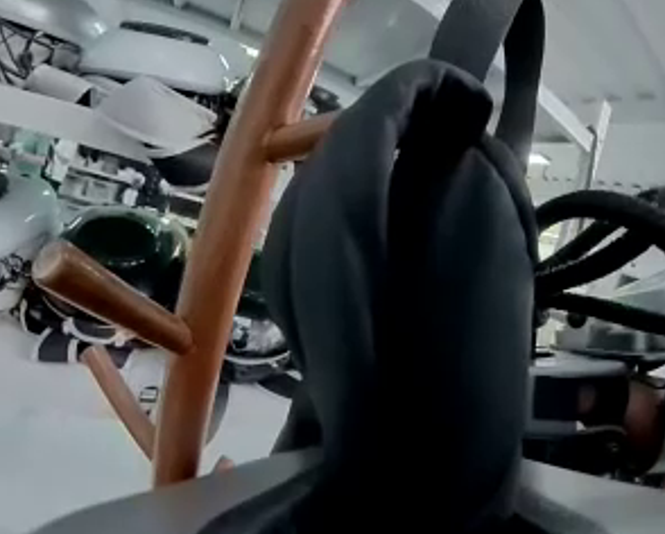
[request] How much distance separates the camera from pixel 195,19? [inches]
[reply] 36.7
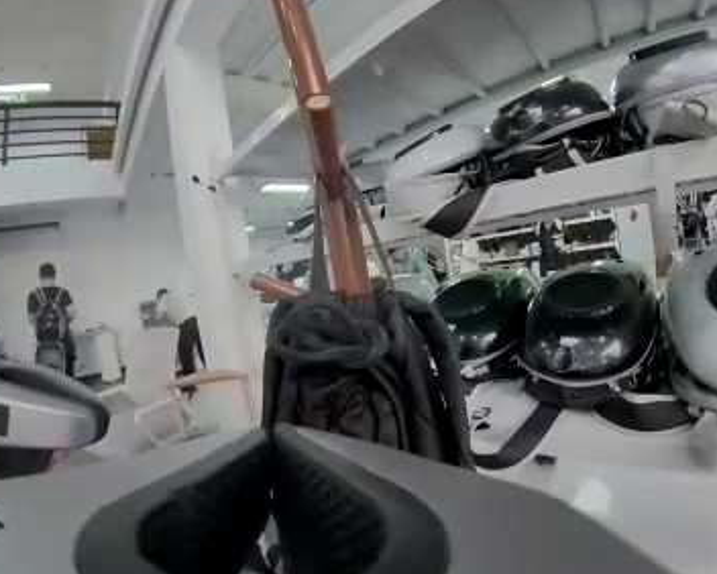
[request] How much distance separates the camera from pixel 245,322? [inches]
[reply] 55.2
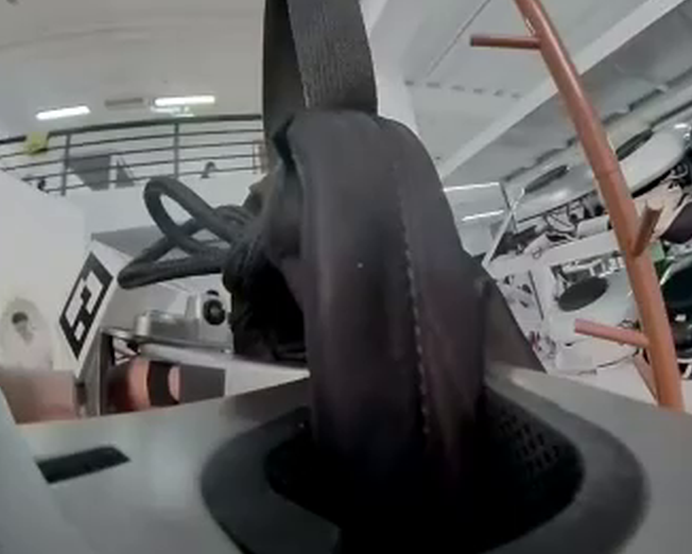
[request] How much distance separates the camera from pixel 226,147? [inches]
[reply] 158.0
